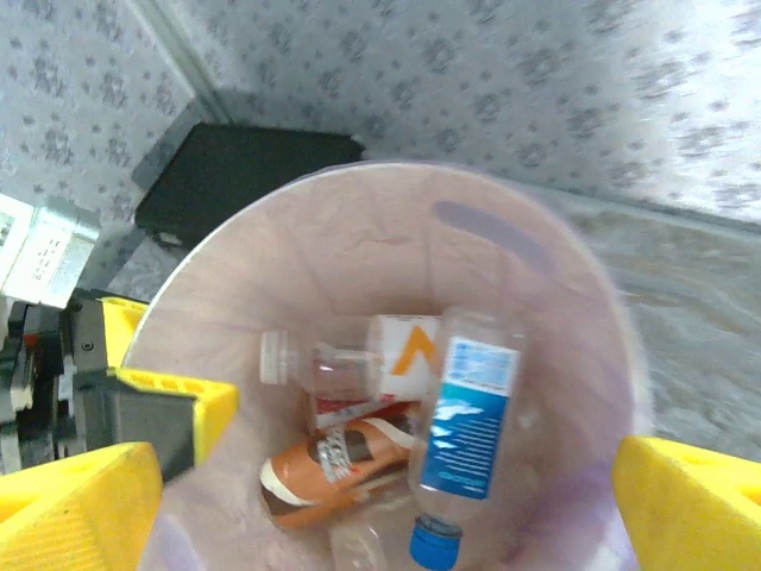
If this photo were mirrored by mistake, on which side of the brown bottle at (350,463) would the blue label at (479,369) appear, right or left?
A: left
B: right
A
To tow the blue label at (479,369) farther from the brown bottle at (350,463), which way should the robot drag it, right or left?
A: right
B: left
A
